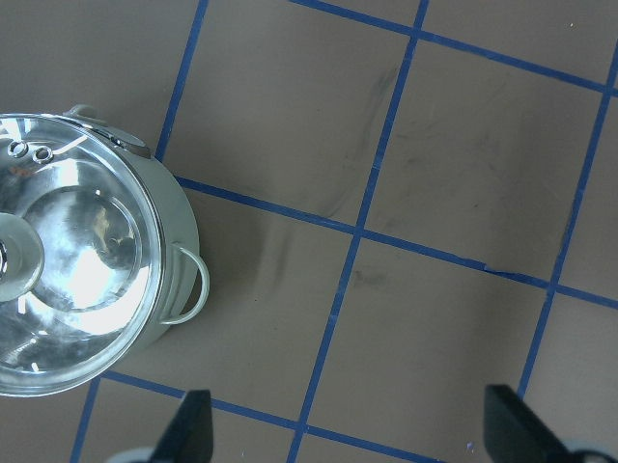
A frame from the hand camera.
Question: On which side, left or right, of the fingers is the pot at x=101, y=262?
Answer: Pretty sure it's left.

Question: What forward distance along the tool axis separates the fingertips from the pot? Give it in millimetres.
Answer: 278 mm along the approach axis.

